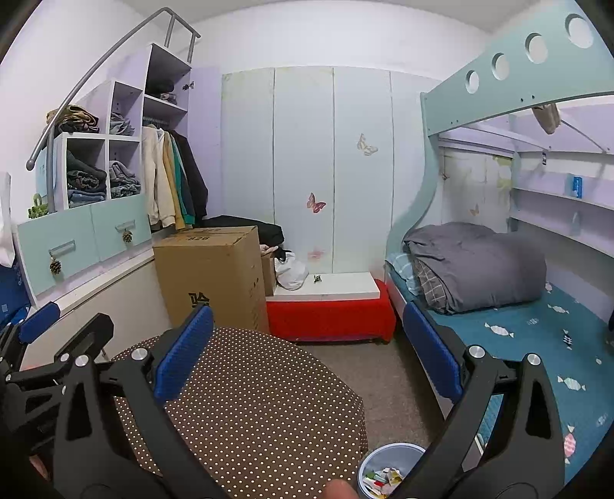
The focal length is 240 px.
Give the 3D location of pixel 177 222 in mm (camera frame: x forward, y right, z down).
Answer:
(1120, -695, -79)

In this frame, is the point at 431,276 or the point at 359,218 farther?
the point at 359,218

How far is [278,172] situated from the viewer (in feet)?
4.961

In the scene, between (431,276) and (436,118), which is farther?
(436,118)

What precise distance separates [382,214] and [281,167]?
0.742m

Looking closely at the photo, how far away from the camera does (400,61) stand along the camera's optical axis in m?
1.254

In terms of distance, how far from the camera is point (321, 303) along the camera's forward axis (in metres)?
1.355

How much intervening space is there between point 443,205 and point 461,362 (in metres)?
1.708

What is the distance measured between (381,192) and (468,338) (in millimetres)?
1055

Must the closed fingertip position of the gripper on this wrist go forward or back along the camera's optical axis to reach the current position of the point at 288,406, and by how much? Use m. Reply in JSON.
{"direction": "forward", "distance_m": 0.202}

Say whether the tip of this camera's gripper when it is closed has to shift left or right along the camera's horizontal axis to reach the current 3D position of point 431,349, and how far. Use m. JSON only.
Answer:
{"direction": "right", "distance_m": 0.049}

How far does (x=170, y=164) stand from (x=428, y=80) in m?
1.787

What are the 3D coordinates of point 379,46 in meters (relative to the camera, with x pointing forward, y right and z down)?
(1.234, 0.518, -1.371)

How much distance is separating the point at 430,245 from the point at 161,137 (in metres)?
1.644

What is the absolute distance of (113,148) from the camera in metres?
0.817

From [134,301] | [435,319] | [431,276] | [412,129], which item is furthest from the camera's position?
[412,129]

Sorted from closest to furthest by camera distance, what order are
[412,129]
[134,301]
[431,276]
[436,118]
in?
1. [134,301]
2. [431,276]
3. [436,118]
4. [412,129]

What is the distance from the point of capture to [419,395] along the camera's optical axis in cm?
93.9

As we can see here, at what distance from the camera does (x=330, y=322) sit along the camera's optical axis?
1.354 metres

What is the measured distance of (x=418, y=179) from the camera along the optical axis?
146.1 cm

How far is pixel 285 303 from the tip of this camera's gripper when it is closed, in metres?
1.275

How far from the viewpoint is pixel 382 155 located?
144.4 cm

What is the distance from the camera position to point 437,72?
1.242m

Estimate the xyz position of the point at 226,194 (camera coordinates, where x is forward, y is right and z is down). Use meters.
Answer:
(1.550, -0.563, -0.294)

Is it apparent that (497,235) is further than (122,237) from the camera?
Yes

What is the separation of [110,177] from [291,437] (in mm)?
1131

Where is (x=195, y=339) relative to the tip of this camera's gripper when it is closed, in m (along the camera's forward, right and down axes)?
(-0.041, -0.051, 0.009)
